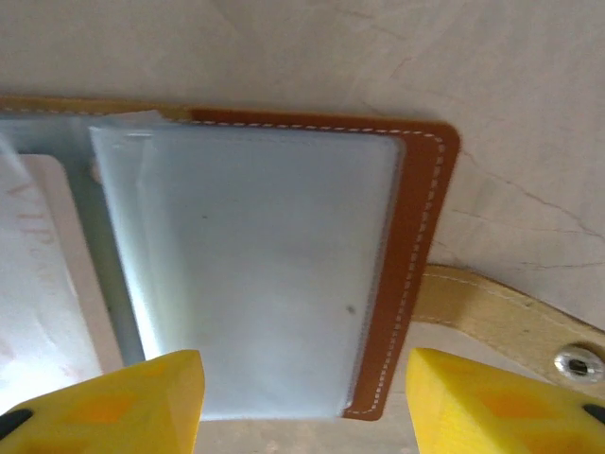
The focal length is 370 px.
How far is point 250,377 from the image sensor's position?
0.110 meters

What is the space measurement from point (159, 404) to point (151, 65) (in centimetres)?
6.6

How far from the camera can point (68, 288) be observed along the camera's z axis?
0.093 m

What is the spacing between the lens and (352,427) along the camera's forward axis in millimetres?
147

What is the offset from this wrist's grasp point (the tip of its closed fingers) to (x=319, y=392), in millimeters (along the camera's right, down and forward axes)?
(5, 17, 24)

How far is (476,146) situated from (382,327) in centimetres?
5.6

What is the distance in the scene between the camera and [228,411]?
11.7 cm

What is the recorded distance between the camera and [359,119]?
0.265 ft

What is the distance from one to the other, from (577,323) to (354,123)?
96 millimetres

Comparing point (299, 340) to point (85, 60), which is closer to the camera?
point (85, 60)

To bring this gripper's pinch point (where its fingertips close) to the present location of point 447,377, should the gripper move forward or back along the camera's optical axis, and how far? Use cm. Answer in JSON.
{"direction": "back", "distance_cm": 2.0}

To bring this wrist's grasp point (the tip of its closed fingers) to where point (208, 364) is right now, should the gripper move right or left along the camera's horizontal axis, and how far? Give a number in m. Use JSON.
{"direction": "left", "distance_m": 0.027}

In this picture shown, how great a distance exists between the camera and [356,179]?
3.28 inches

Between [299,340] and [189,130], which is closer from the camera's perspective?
[189,130]

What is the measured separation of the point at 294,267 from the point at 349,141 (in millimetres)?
33

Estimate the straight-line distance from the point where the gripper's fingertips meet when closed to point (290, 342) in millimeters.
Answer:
13

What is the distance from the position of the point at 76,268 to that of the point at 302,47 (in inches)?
2.91

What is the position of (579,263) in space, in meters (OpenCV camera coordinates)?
(0.083, 0.010, 0.108)

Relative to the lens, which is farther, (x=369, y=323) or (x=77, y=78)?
(x=369, y=323)

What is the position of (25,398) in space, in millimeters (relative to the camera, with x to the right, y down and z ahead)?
(-85, 53, 115)

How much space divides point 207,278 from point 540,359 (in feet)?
0.357

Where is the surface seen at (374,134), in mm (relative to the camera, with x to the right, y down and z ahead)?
(17, -20, 80)

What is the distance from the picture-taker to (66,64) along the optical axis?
7.5 cm

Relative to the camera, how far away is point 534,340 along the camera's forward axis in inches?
4.57

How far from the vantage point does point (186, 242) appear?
0.086 m
